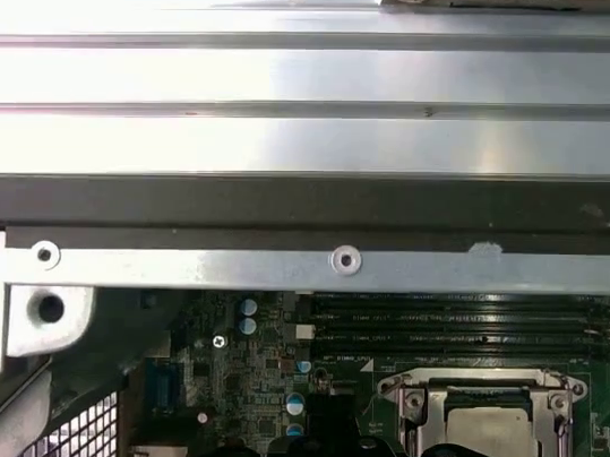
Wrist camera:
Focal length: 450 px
Question: Tell me the distance between the camera and the spot at x=164, y=136. Use m. Answer in a sentence.
Answer: The z-distance from the camera to the spot at x=164, y=136 is 0.251 meters.

Question: depth from camera for the spot at x=273, y=182
Use m. Answer in a sentence.
Answer: Seen from the camera, the spot at x=273, y=182 lies at a depth of 0.073 meters.

Question: Say whether the spot at x=507, y=408 is located less than 0.1 meters from the camera that shot this.
Answer: nope

Question: How far back from the lens is the spot at x=337, y=335? Use m. Answer in a sentence.
Answer: From where the picture was taken, the spot at x=337, y=335 is about 0.218 meters away.

Question: Out of the spot at x=151, y=197 and the spot at x=495, y=451, which is closer in? Answer in a sentence.
Answer: Between the spot at x=151, y=197 and the spot at x=495, y=451, the one more in the foreground is the spot at x=151, y=197.

